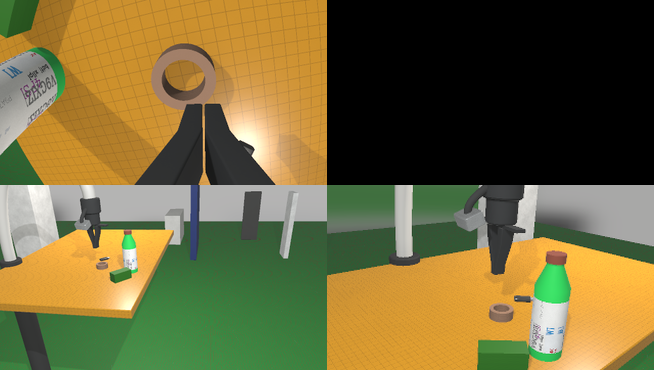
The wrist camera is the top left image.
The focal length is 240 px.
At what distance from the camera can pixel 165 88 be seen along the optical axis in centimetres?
18.4

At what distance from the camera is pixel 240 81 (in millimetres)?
189

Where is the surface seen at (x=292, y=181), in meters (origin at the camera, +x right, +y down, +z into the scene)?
(0.138, 0.100, 0.226)

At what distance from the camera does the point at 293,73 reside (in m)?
0.18

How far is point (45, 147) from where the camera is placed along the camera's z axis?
250 mm

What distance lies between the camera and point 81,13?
185 mm

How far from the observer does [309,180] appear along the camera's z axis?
22.4cm

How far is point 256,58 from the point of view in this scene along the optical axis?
0.18 metres

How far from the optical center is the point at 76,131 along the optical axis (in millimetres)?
233

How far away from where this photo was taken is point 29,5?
175 millimetres
